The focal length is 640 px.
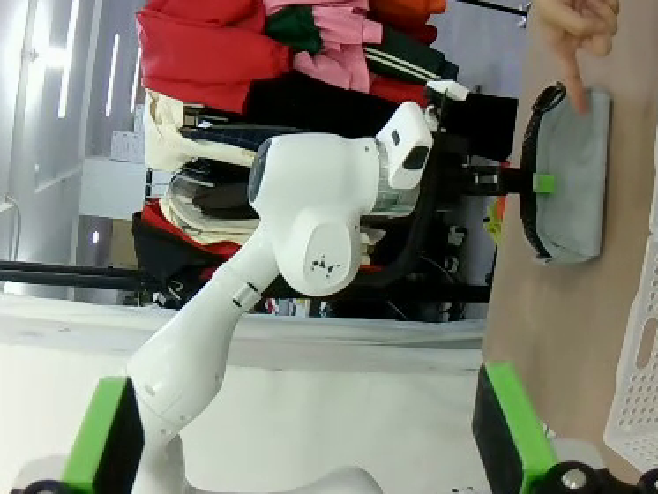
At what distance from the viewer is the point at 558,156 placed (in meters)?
0.752

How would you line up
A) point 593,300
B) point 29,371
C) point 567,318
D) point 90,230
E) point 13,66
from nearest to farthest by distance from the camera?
point 593,300, point 567,318, point 29,371, point 13,66, point 90,230

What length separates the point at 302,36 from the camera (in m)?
1.731

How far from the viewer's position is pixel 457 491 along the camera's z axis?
0.946 metres

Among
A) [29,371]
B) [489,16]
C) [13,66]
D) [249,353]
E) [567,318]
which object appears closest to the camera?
[567,318]

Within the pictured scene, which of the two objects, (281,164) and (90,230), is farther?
(90,230)

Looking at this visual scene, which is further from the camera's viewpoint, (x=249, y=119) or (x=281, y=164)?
(x=249, y=119)

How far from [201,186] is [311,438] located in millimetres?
852

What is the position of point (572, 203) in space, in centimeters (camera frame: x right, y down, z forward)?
(29.9, -5.0, 74.8)

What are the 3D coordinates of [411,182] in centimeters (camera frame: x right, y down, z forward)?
(8.7, -6.7, 66.7)

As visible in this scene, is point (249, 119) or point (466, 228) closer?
point (249, 119)

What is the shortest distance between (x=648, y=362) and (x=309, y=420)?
1.485 metres

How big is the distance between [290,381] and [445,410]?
1.761 feet

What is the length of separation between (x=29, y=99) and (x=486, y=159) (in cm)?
309.8

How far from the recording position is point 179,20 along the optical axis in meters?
1.741

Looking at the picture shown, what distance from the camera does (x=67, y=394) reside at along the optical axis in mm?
1779

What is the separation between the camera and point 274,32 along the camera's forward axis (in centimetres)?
172.9

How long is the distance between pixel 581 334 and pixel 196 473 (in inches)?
57.57

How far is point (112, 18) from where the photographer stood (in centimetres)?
524.5

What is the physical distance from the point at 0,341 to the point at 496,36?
2.399m

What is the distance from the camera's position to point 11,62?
336.0 centimetres

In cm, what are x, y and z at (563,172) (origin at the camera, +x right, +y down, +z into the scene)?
(28.9, -8.9, 75.0)

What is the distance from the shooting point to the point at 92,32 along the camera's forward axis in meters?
4.914
